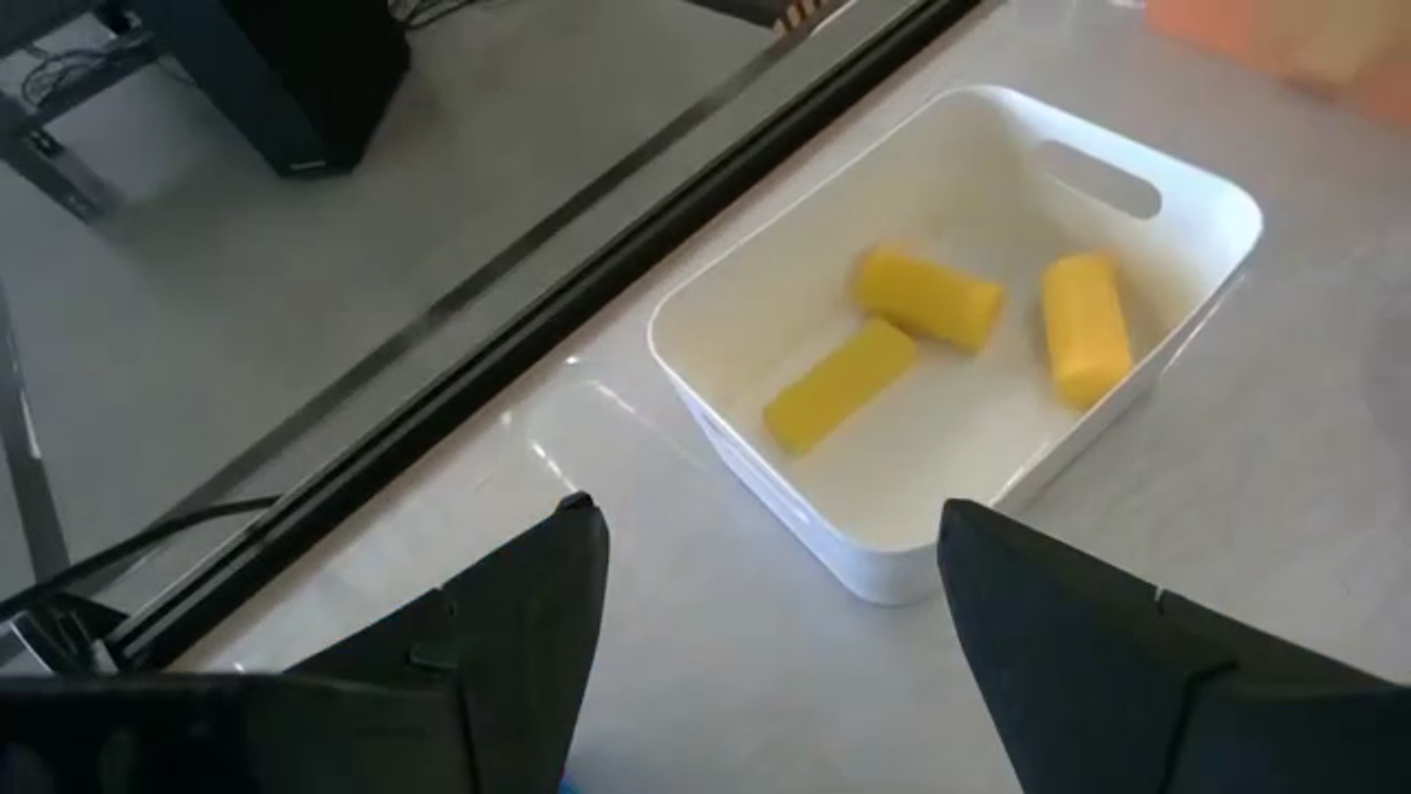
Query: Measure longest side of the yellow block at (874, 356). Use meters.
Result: 0.076 m
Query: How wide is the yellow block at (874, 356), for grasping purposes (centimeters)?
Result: 2.7 cm
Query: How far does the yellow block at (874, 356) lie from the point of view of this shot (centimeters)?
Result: 32.7 cm
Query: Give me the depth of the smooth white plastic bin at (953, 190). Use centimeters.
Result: 34.2 cm
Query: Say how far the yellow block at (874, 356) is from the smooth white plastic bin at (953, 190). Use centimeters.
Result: 9.2 cm
